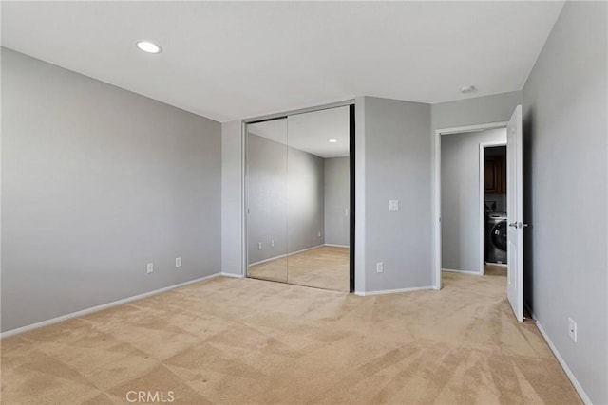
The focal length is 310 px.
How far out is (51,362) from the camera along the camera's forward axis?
6.79ft

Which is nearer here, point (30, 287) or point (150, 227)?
point (30, 287)

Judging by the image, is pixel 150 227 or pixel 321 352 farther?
pixel 150 227

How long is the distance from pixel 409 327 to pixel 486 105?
267 centimetres

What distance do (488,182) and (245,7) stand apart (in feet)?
17.9

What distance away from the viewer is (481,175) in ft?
15.2

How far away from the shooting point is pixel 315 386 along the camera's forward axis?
1793 millimetres

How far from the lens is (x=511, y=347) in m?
2.24

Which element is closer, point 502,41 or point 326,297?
point 502,41

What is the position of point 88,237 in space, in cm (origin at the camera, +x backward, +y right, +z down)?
(-300, -210, 34)

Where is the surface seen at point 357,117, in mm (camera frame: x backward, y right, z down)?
(-3629, 632, -1007)

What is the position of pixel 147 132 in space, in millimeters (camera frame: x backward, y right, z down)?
(-3582, -1816, -817)

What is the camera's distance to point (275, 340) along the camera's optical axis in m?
2.39

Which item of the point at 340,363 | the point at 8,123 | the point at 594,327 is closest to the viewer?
the point at 594,327

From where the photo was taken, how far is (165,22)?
212cm

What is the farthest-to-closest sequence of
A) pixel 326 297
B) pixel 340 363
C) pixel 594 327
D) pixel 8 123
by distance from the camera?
pixel 326 297 → pixel 8 123 → pixel 340 363 → pixel 594 327

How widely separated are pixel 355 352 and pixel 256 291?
72.0 inches

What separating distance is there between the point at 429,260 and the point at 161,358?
10.1ft

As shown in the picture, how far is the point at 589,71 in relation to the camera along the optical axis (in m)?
1.61

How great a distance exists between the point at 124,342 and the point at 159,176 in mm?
1975

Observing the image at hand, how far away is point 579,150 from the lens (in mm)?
1739

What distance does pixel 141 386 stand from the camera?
180 cm

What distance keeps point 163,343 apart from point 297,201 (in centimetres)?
289
